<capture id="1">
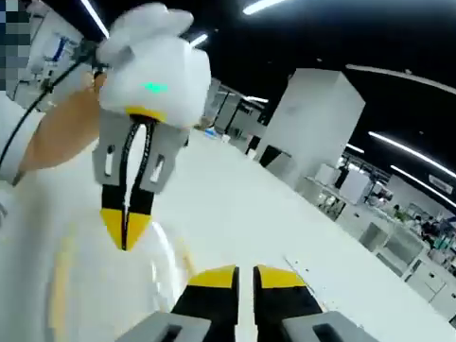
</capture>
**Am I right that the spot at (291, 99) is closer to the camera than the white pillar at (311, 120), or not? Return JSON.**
{"answer": false}

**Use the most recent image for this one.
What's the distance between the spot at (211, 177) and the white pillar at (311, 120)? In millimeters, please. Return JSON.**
{"answer_mm": 2548}

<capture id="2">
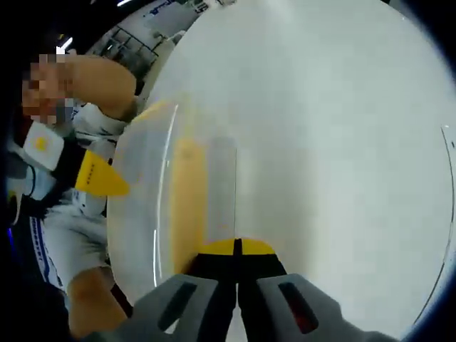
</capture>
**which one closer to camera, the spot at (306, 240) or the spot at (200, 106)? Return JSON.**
{"answer": "spot at (306, 240)"}

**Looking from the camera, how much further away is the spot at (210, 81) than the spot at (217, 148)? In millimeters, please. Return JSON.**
{"answer_mm": 45}

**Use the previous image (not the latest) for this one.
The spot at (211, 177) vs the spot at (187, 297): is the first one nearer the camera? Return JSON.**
{"answer": false}

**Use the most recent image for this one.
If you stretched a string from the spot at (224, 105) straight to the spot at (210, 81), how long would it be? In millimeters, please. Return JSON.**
{"answer_mm": 77}

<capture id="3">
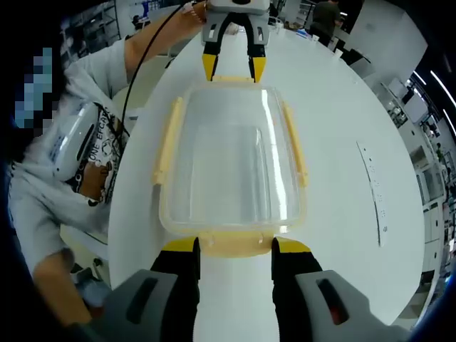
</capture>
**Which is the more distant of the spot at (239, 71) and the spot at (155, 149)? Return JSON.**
{"answer": "spot at (239, 71)"}

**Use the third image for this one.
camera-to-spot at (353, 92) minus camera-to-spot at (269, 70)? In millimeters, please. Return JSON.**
{"answer_mm": 76}

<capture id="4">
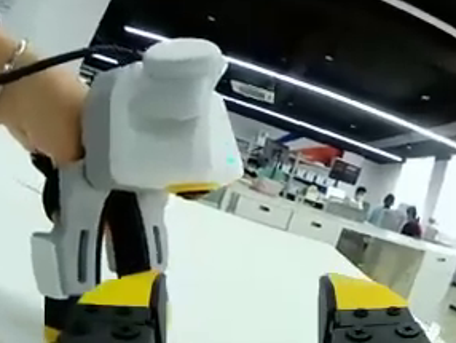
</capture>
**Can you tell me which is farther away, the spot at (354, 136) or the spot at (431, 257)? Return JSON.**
{"answer": "spot at (354, 136)"}

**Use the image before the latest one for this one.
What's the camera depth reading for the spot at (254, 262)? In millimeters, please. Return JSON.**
{"answer_mm": 186}

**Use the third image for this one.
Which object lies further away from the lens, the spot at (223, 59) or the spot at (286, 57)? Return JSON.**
{"answer": "spot at (286, 57)"}

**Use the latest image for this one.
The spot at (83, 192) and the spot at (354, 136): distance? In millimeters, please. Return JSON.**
{"answer_mm": 5306}

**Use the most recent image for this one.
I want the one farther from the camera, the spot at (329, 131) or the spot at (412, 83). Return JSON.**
{"answer": "spot at (329, 131)"}

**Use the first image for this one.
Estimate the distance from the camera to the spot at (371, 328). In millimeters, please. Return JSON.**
{"answer_mm": 245}

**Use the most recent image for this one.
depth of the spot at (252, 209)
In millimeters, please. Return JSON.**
{"answer_mm": 2424}

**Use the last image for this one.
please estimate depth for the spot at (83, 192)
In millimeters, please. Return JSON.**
{"answer_mm": 155}

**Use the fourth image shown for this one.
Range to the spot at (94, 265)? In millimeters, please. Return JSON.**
{"answer_mm": 164}

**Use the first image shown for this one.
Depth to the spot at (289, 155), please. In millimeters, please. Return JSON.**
{"answer_mm": 2836}

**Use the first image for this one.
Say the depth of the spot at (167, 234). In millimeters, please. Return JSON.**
{"answer_mm": 350}

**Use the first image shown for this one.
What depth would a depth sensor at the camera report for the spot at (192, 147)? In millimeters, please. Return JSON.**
{"answer_mm": 1114}

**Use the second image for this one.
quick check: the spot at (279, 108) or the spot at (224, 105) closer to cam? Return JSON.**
{"answer": "spot at (279, 108)"}

